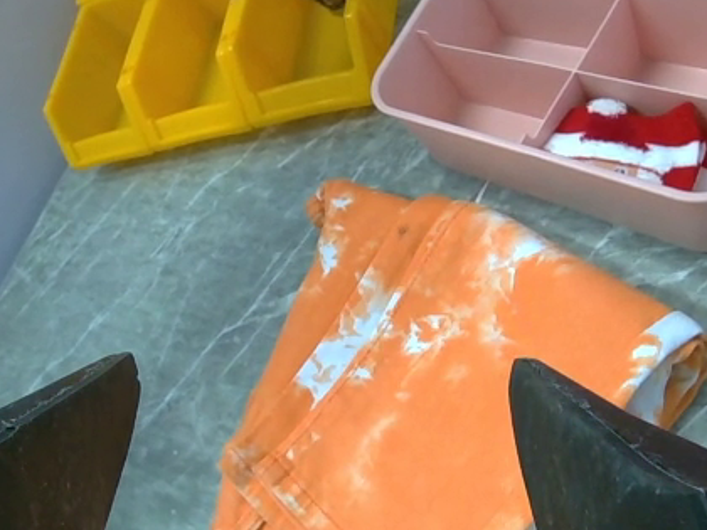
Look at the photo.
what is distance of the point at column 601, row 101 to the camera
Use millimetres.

It's roughly 378 millimetres from the lens.

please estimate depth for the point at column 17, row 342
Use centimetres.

Roughly 66.9 centimetres from the viewpoint.

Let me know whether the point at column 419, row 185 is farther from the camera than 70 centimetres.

no

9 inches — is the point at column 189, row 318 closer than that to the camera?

no

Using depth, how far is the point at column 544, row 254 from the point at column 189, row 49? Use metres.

About 0.455 metres, straight-line.

